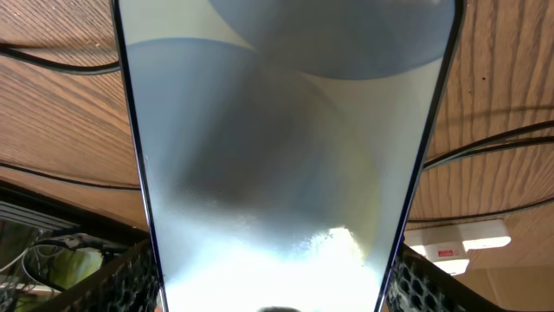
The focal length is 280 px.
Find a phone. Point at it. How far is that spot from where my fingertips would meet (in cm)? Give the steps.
Where the fingertips would meet: at (275, 256), depth ~ 9.5 cm
Phone: at (283, 89), depth ~ 6.8 cm
Ahead = object depth - fingertip depth = 6.8 - 9.5 = -2.7 cm
Right of the fingertips ~ 0.2 cm
Down from the fingertips ~ -5.0 cm
Distance = sqrt(ahead**2 + right**2 + down**2) = sqrt((-2.7)**2 + 0.2**2 + (-5.0)**2) = 5.7 cm
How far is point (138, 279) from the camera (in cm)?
7.8
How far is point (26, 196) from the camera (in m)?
0.307
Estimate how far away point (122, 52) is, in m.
0.065
